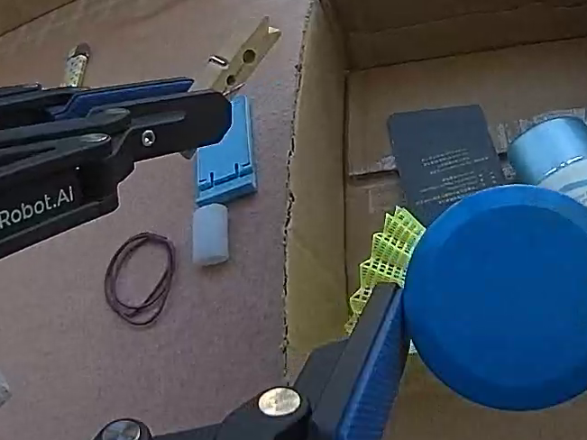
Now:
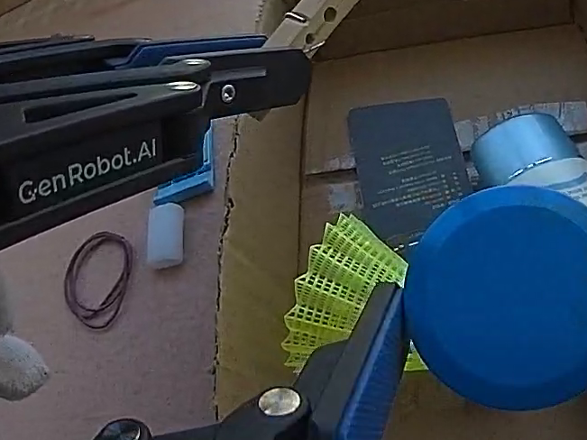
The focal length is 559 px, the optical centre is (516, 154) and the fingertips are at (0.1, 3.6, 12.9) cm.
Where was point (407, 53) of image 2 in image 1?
[439, 63]
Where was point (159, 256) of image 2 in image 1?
[204, 254]
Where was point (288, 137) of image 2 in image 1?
[332, 140]
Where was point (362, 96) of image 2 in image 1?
[400, 103]
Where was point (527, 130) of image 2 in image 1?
[557, 132]
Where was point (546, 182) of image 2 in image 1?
[571, 180]
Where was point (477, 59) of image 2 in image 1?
[505, 68]
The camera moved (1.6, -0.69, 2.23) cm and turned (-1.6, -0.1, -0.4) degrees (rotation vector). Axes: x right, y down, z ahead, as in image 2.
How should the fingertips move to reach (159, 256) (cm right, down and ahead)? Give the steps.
Match in image 1: (204, 254)
Lens distortion: too large to triangulate
Depth ≈ 23.1 cm
Right of the camera ≈ -17.6 cm
Down from the camera ≈ 5.0 cm
Offset = (right, down, depth) - fingertips = (-17.6, 5.0, 23.1) - (0.1, 3.6, 12.9) = (-17.7, 1.4, 10.2) cm
Between the fingers? no
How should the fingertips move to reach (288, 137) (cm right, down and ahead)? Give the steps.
Match in image 1: (332, 140)
Lens distortion: too large to triangulate
Depth ≈ 25.0 cm
Right of the camera ≈ -10.8 cm
Down from the camera ≈ -0.8 cm
Offset = (right, down, depth) - fingertips = (-10.8, -0.8, 25.0) - (0.1, 3.6, 12.9) = (-10.9, -4.4, 12.1) cm
Between the fingers? no
